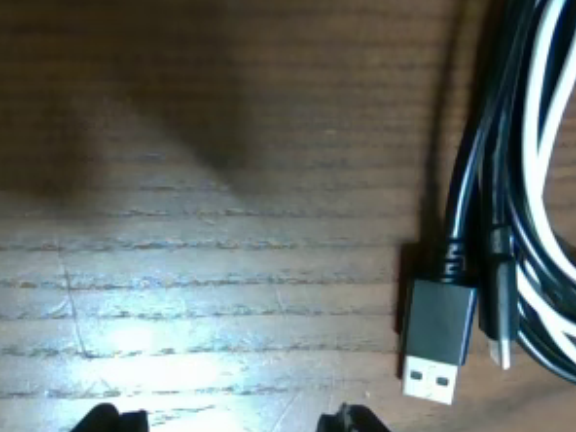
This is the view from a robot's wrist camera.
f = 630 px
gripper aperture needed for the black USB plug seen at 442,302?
14 millimetres

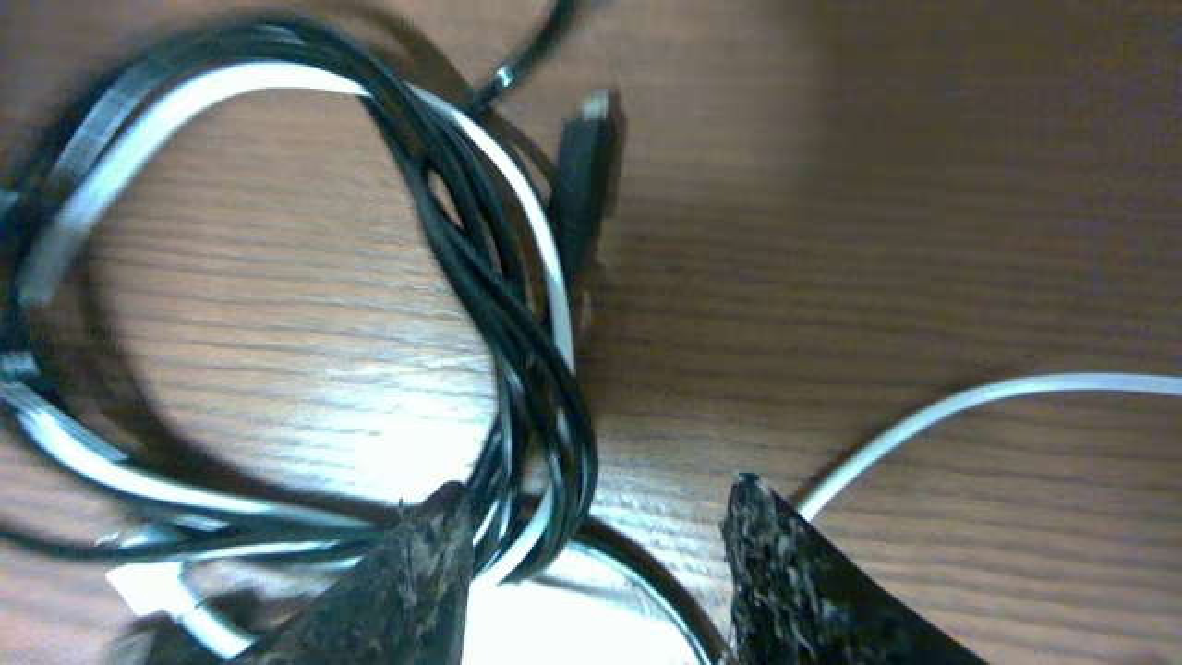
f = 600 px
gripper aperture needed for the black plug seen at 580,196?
13 millimetres

